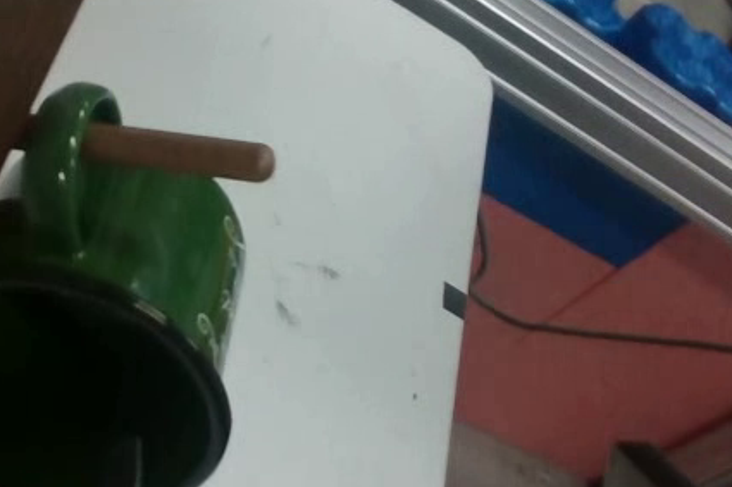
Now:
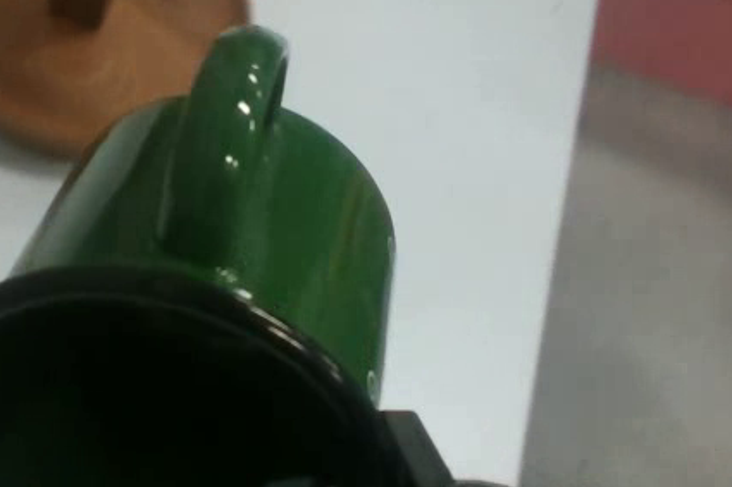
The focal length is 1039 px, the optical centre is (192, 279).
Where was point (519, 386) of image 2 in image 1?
out of view
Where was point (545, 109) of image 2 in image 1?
out of view
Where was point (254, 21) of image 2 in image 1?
hidden
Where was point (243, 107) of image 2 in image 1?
moved
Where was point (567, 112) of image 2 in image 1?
out of view
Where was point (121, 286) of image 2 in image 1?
moved
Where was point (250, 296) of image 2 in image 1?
moved
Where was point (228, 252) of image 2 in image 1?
moved
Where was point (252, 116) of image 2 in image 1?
moved
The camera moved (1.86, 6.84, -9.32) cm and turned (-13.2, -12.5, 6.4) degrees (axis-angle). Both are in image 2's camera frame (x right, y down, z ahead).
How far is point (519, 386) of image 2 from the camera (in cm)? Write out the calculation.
Same point in image 1: out of view, so can't triangulate
Depth ≈ 44.7 cm
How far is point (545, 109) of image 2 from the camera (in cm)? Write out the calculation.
Same point in image 1: out of view, so can't triangulate
Depth ≈ 51.7 cm
